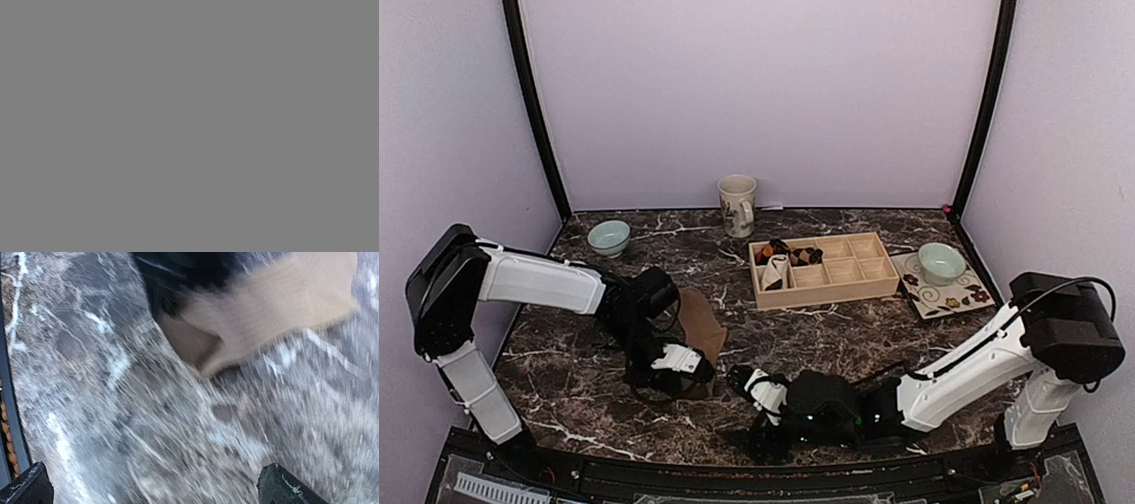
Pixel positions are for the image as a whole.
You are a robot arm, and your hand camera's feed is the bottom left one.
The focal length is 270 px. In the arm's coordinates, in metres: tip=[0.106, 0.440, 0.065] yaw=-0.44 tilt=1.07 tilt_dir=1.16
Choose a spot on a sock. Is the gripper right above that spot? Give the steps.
Sock: pixel (289, 290)
Spot straight below the gripper: (162, 492)
Offset right in the image ≈ 0.118 m
Offset up in the image ≈ 0.157 m
Image right, in the arm's axes = (cos(yaw), sin(yaw)) = (cos(-0.44), sin(-0.44)) = (0.905, -0.426)
Image up, in the arm's axes = (-sin(yaw), cos(yaw)) = (0.426, 0.905)
Move = offset right × image right + offset up × image up = 0.118 × (0.905, -0.426) + 0.157 × (0.426, 0.905) = (0.174, 0.092) m
Goal = tip + move = (0.106, 0.440) + (0.174, 0.092) = (0.280, 0.532) m
Distance to move = √(0.174² + 0.092²) = 0.197 m
Lined up (within 0.02 m)? 0.197 ≥ 0.02, so no
